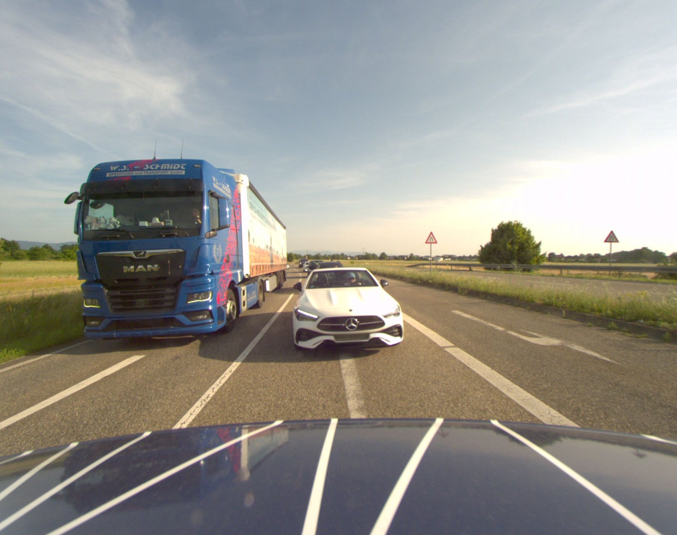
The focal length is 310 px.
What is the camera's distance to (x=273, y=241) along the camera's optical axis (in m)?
14.6

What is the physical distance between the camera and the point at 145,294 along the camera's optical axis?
18.0 ft

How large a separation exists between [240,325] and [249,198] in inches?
145

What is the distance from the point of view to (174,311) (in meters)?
5.54

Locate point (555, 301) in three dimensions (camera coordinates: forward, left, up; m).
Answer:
(9.04, -6.22, -0.97)

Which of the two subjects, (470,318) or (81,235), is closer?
(81,235)

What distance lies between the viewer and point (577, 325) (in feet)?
23.1

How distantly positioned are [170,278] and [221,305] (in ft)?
3.81

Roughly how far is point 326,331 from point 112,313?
13.1ft

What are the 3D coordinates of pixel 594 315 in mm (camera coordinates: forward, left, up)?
(7230, -5853, -1091)

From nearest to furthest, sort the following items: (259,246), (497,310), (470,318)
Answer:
(470,318) → (497,310) → (259,246)

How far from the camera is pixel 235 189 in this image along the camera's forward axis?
8320 mm

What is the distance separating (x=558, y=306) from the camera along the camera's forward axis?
8197 mm

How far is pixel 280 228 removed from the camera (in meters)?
18.2

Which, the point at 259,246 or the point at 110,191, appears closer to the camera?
the point at 110,191

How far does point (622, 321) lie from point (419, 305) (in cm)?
529

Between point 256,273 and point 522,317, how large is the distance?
299 inches

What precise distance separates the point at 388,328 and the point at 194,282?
11.5 ft

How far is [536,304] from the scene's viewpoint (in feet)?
29.2

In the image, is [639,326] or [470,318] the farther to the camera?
[470,318]

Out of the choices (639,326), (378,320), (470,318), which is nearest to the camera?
(378,320)

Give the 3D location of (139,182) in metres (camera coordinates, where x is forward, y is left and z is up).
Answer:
(5.69, 3.69, 1.57)

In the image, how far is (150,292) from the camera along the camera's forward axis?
5.57m
